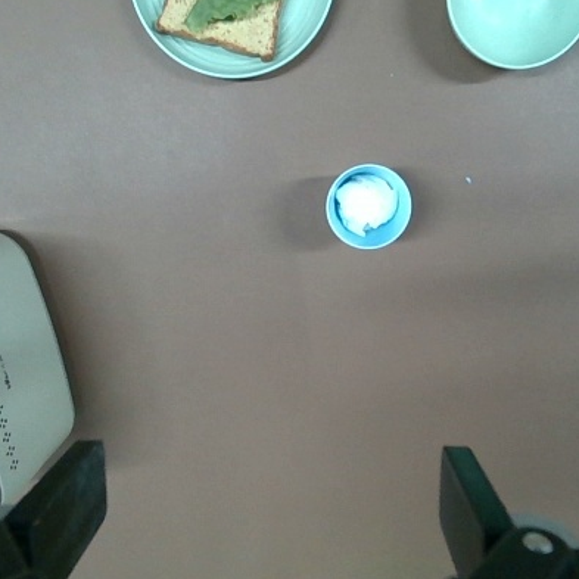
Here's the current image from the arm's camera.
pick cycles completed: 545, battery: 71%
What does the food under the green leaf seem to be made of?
Sliced bread
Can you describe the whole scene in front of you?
A brownish-grey surface holds a small blue cup with something white inside, a pale green plate with bread and a green leaf, and part of a pale green bowl. A pale rounded object with small dark dots is partly in view on the left. My two dark gripper fingers show at the bottom corners.
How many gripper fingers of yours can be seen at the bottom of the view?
Two gripper fingers can be seen.
Guess how far the spot located at (370, 206) is from the lens. Answer in a sentence.
Relative to the camera, the spot located at (370, 206) sits at a depth of 0.556 metres.
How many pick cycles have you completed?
545 pick cycles
